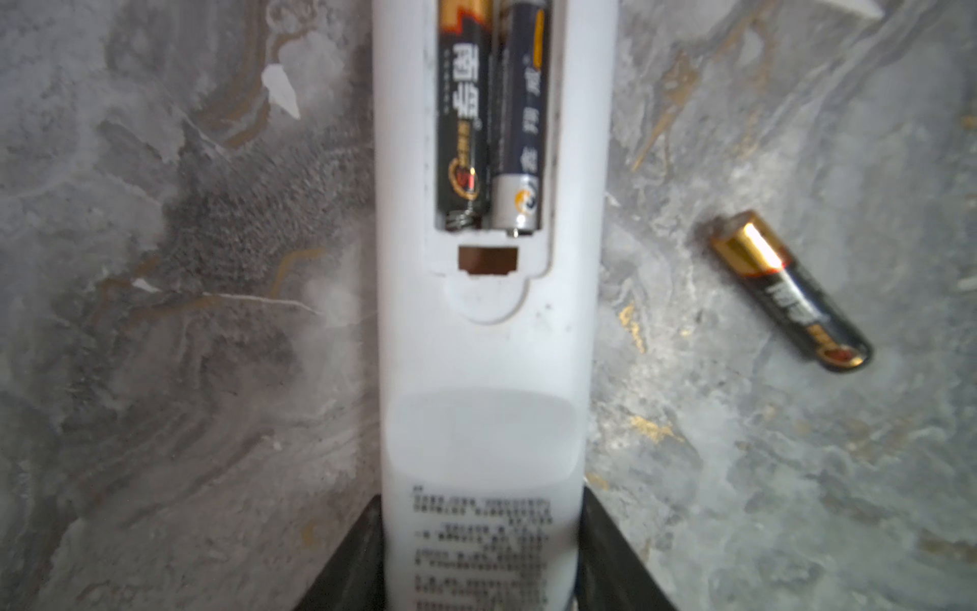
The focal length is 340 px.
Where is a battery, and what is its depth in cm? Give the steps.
Pixel: (748, 245)
Edges: (726, 220), (854, 369)
Apparent size = sqrt((854 - 726)^2 + (369 - 220)^2) = 196 px
Real size: about 4.3 cm
Distance from the camera = focal length * real size / apparent size = 340 * 4.3 / 196 = 7.5 cm
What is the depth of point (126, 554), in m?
0.106
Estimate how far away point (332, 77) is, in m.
0.084
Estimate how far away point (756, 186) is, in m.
0.083
